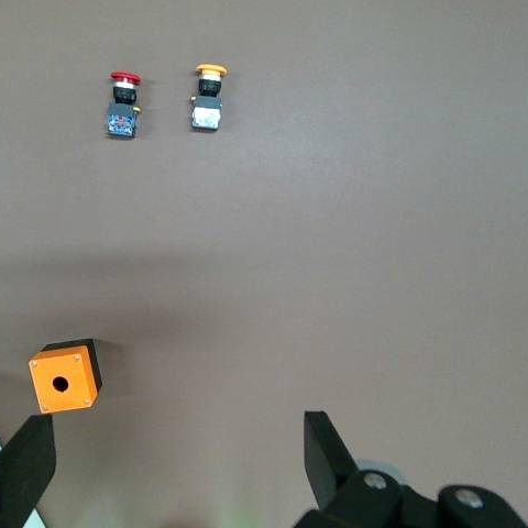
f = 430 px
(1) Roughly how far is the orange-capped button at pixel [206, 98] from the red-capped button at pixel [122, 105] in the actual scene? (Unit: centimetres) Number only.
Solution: 10.8
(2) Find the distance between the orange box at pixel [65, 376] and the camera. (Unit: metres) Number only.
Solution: 0.571
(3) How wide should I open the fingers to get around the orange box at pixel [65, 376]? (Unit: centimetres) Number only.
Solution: 8.5
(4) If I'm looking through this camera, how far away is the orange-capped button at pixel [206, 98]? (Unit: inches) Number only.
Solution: 21.2
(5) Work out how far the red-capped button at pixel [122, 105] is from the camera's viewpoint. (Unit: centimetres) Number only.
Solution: 54.5
